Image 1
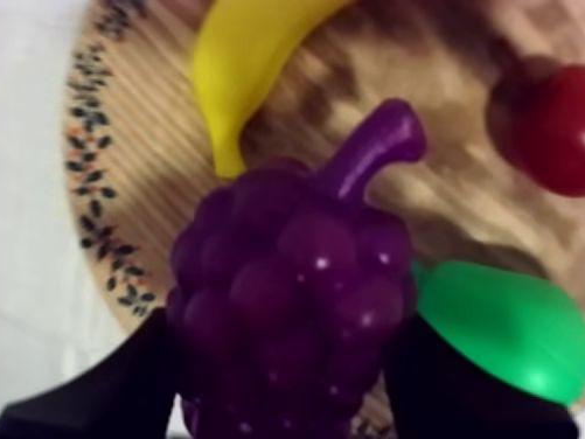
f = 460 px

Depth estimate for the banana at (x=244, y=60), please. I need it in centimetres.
14.6 cm.
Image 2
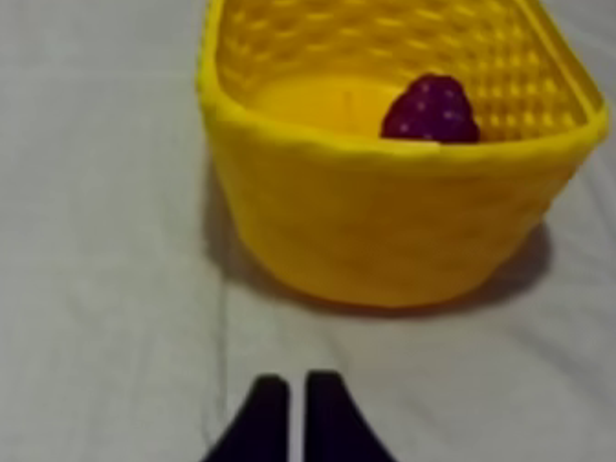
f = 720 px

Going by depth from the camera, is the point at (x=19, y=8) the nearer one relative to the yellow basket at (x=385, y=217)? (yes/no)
No.
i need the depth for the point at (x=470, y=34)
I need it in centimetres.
42.6 cm.
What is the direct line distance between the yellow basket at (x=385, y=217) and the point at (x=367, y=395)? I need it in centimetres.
8.0 cm.
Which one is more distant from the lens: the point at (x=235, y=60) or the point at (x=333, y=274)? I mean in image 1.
The point at (x=235, y=60).
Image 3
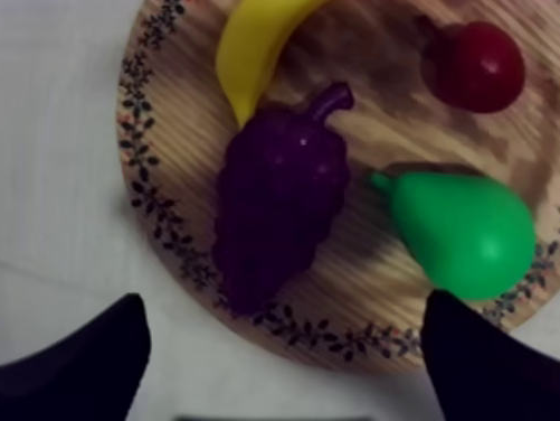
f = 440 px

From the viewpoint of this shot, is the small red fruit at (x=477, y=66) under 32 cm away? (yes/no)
Yes.
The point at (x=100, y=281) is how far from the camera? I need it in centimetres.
27.8 cm.
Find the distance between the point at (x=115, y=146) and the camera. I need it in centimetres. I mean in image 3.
25.8 cm.
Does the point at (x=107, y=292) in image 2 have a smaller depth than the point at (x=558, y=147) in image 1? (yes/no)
No.
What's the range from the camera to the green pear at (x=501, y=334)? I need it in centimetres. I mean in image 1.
13.4 cm.
